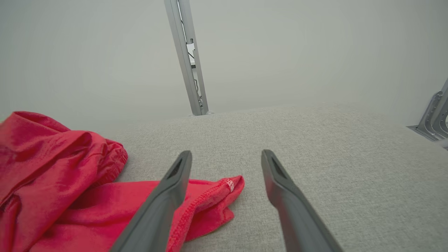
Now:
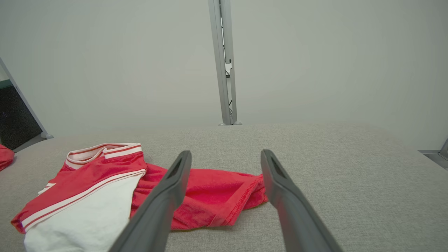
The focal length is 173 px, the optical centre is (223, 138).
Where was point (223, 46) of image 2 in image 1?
[181, 21]
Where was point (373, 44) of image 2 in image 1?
[348, 15]
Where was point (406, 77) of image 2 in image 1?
[383, 50]
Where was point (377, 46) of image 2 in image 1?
[353, 17]
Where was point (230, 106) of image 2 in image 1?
[198, 91]
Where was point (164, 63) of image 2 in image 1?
[112, 47]
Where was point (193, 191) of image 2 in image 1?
[117, 220]
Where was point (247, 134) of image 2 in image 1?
[212, 125]
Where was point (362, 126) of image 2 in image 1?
[344, 104]
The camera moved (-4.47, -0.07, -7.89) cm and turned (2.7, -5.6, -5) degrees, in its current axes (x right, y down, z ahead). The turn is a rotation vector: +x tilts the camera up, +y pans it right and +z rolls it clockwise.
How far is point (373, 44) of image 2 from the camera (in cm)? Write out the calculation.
Match in image 1: (348, 15)
Lens distortion: too large to triangulate
Estimated depth ≈ 58.8 cm
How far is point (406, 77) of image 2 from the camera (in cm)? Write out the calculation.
Match in image 1: (383, 50)
Lens distortion: too large to triangulate
Estimated depth ≈ 62.3 cm
